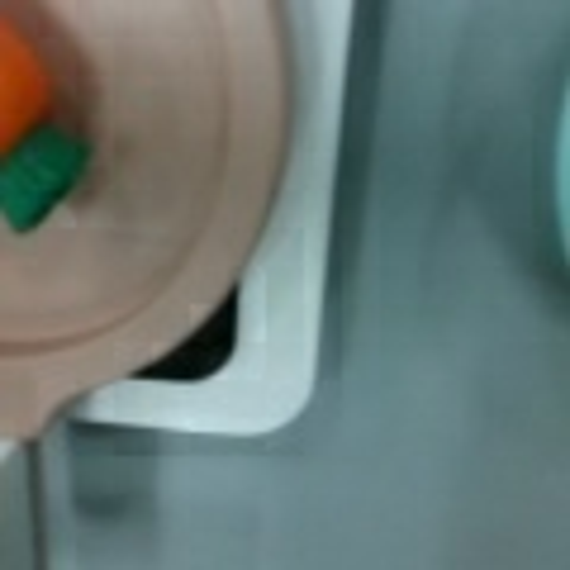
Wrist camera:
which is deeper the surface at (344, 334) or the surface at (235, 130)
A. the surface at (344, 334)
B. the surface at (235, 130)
A. the surface at (344, 334)
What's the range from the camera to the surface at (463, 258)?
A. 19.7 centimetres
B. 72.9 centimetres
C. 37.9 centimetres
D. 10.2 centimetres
A. 19.7 centimetres
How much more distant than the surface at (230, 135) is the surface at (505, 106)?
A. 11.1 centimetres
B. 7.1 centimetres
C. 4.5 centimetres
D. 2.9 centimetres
C. 4.5 centimetres
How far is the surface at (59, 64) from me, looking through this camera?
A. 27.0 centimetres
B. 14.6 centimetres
B. 14.6 centimetres
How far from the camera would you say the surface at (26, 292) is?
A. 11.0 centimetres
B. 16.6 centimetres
B. 16.6 centimetres
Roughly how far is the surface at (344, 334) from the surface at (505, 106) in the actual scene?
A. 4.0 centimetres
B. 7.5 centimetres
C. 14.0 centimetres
B. 7.5 centimetres
